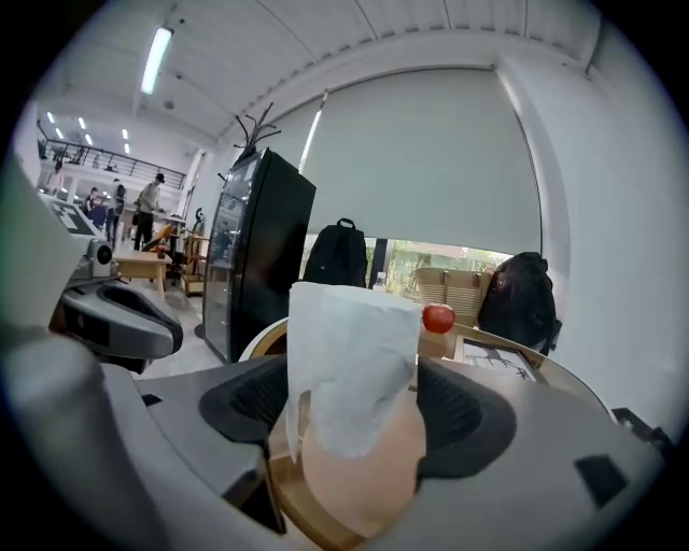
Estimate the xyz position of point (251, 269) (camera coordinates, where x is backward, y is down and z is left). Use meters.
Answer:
(-0.673, -0.026, 0.431)

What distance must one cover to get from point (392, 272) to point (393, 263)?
6.1 centimetres

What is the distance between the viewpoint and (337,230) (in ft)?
3.104

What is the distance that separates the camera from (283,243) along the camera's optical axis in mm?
818

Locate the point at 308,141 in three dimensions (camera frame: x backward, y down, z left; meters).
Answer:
(-1.358, -1.356, 0.393)

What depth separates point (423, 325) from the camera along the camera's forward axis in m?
0.381

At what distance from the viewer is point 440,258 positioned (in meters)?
0.868

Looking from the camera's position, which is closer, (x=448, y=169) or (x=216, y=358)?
(x=216, y=358)

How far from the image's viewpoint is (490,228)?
0.677m

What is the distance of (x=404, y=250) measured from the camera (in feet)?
3.180

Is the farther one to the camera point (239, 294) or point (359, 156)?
point (359, 156)

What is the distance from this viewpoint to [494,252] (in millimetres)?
689

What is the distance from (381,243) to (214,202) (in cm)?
275.6

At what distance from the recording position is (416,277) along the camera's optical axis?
75.9 centimetres

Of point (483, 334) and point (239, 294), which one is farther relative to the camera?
point (239, 294)

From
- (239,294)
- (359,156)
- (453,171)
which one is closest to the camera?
(239,294)

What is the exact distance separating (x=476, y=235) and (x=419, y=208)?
13.70 inches

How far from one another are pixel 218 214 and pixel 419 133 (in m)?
1.388

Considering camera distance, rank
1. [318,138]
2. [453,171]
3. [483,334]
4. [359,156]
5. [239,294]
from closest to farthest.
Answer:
[483,334], [239,294], [453,171], [359,156], [318,138]

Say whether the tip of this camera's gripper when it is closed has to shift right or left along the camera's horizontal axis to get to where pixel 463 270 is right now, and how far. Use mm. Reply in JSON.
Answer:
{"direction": "right", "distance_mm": 520}

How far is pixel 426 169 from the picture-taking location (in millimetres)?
844

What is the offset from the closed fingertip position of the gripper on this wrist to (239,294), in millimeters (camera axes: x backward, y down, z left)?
(-529, 30, 463)

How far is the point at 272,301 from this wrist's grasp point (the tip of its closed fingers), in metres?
0.812

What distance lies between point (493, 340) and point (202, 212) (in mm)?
3735

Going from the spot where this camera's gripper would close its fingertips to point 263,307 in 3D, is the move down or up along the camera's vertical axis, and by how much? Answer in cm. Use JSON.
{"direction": "down", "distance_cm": 10.8}

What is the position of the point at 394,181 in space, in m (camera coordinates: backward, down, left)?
(-0.939, -0.601, -0.302)

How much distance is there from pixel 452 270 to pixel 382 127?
1197 mm
